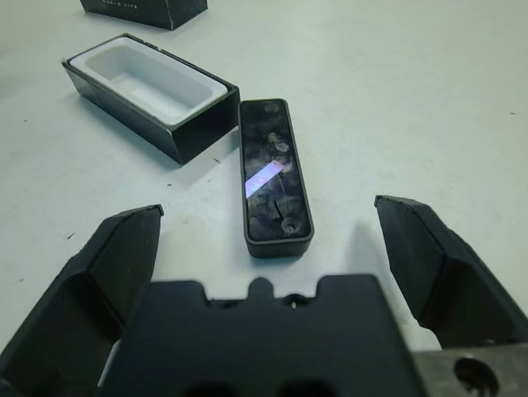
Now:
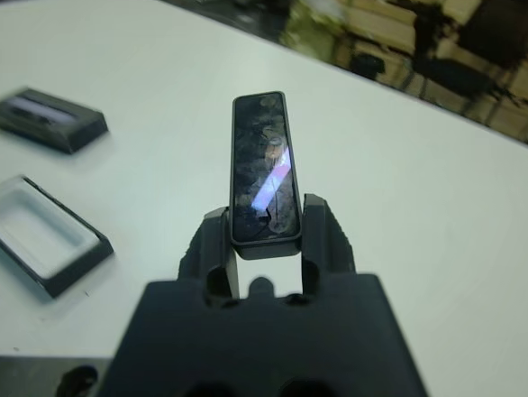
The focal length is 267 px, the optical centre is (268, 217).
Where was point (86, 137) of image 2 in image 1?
[185, 7]
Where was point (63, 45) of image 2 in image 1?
out of view
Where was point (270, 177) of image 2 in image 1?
moved
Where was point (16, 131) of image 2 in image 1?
[108, 9]
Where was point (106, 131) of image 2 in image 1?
[205, 8]
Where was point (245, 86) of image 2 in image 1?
out of view
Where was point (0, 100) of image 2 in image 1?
out of view
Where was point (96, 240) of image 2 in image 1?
[225, 90]
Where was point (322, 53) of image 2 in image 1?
out of view
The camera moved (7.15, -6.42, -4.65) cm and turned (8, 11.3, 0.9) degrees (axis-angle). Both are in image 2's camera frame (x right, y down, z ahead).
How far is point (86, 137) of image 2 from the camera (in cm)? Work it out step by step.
Match in image 1: (185, 7)
Lens distortion: small
Without the rotation = (185, 7) rotated by (-8, -11.3, -0.9) degrees = (131, 49)
Parallax in y = 49 - 137 = -88 px
Pixels from centre = 49 - 217 = -168 px
Depth = (focal length × move down - pixels from centre × move ahead) / parallax = (267 × (-6.42) - (-168) × (-4.65)) / (-88) = (-1714.14 - 781.2) / (-88) = -2495.34 / (-88) = 28.4 cm
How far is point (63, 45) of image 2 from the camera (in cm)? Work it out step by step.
Match in image 1: out of view, so can't triangulate
Depth ≈ 44.8 cm
